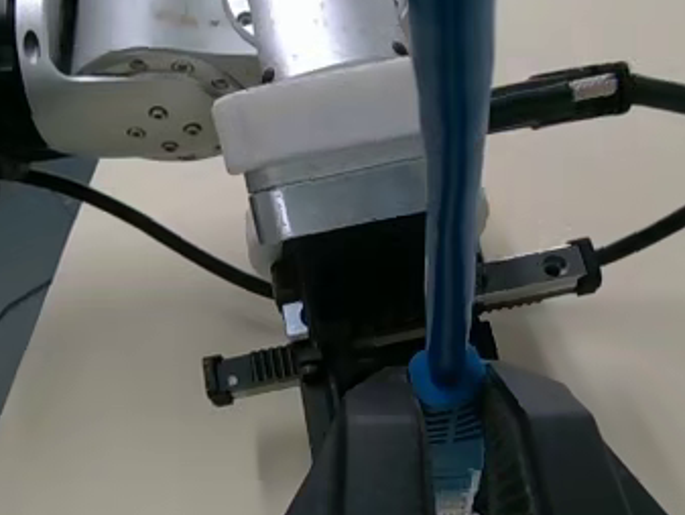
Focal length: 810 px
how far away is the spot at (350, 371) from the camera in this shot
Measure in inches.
7 in
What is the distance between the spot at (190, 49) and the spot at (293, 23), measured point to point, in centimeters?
3 cm
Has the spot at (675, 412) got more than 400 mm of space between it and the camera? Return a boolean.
false
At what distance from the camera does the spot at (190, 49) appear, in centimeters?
22 cm
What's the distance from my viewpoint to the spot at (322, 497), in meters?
0.07 m
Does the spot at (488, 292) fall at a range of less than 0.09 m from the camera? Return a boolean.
false
